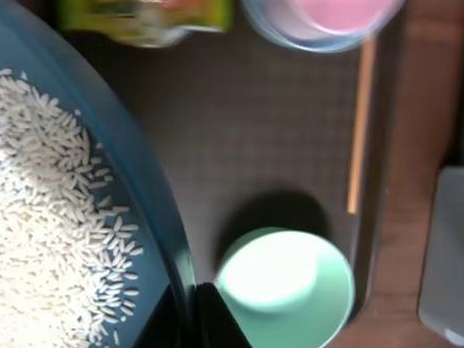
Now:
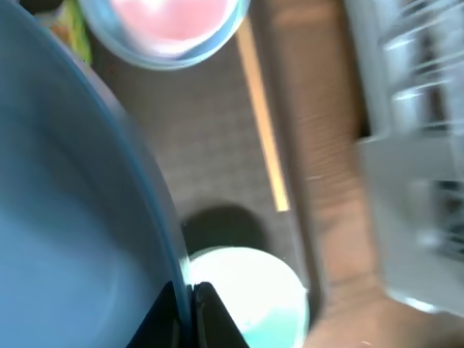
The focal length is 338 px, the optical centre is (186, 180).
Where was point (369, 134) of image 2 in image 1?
[456, 165]
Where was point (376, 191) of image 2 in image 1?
[446, 221]
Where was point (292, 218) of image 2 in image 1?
[357, 225]
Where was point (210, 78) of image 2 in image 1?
[325, 70]
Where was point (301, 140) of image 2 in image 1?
[390, 153]
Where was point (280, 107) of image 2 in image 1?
[381, 116]
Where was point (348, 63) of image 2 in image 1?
[461, 91]
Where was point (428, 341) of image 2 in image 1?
out of view
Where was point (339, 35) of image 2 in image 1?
[461, 61]
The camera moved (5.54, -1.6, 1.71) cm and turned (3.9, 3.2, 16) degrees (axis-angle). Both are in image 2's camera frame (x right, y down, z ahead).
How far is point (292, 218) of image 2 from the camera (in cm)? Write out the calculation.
Match in image 1: (357, 225)
Lens distortion: small
Without the rotation = (357, 225) rotated by (-3.9, -3.2, -16) degrees = (344, 201)
Shift in x = 344 − 292 = 52 px
Pixels from centre = 344 − 186 = 158 px
Depth = (focal length × move right − pixels from centre × move ahead) / shift = (338 × 5.54 − 158 × 1.71) / 52 = (1872.52 − 270.18) / 52 = 1602.34 / 52 = 30.8 cm
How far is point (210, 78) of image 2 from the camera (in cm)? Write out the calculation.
Match in image 1: (325, 70)
Lens distortion: small
Without the rotation = (325, 70) rotated by (-3.9, -3.2, -16) degrees = (270, 67)
Shift in x = 270 − 210 = 60 px
Pixels from centre = 270 − 186 = 84 px
Depth = (focal length × move right − pixels from centre × move ahead) / shift = (338 × 5.54 − 84 × 1.71) / 60 = (1872.52 − 143.64) / 60 = 1728.88 / 60 = 28.8 cm
